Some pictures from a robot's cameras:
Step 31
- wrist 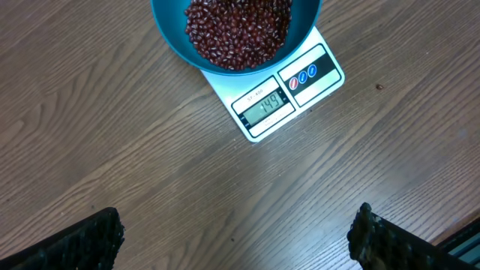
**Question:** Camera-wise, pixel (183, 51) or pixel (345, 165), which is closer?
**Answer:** pixel (183, 51)

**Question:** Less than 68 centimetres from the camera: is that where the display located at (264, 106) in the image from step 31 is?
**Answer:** yep

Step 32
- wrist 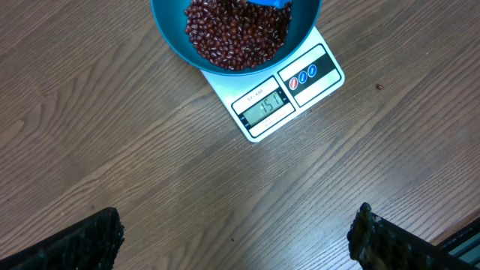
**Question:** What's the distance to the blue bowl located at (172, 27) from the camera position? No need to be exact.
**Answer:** about 27 centimetres

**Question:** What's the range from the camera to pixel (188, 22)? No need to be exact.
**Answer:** about 29 centimetres

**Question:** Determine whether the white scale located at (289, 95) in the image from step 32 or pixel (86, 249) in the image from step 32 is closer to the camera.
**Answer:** pixel (86, 249) in the image from step 32

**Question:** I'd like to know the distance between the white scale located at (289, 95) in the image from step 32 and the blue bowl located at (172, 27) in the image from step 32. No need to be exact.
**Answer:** about 16 centimetres

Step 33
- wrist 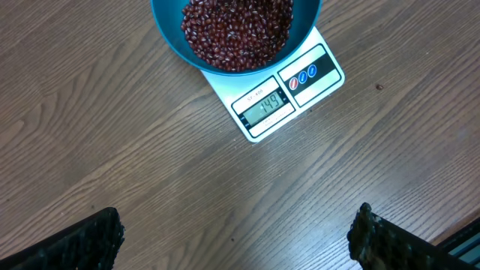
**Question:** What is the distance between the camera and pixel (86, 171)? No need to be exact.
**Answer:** about 35 centimetres

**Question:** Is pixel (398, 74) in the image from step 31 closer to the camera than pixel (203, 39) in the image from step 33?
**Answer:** nope

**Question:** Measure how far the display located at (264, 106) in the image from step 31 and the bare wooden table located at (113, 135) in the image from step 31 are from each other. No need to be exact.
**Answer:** about 22 centimetres

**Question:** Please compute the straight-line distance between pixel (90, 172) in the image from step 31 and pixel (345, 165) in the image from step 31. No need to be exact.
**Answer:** about 36 centimetres

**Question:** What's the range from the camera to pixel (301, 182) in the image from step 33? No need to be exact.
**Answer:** about 34 centimetres

